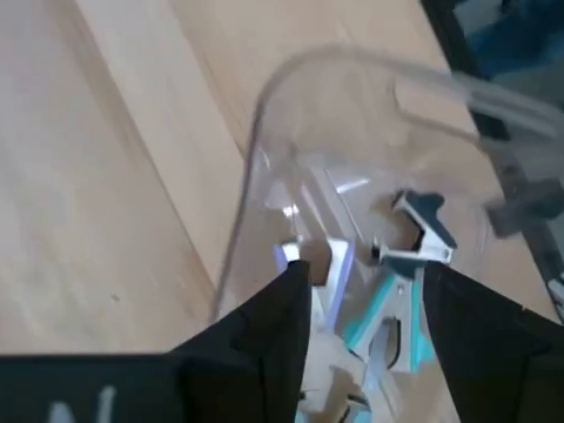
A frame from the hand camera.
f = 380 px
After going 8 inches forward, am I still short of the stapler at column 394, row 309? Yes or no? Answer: No.
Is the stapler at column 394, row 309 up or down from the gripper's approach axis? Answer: Down.
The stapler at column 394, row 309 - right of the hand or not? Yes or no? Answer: Yes.
